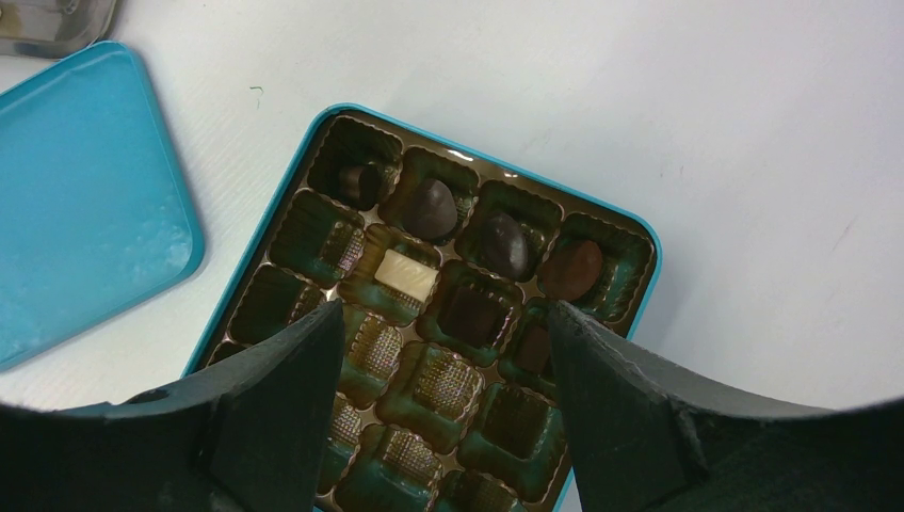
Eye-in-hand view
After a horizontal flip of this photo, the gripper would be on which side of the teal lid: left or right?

left

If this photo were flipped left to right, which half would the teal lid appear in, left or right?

right

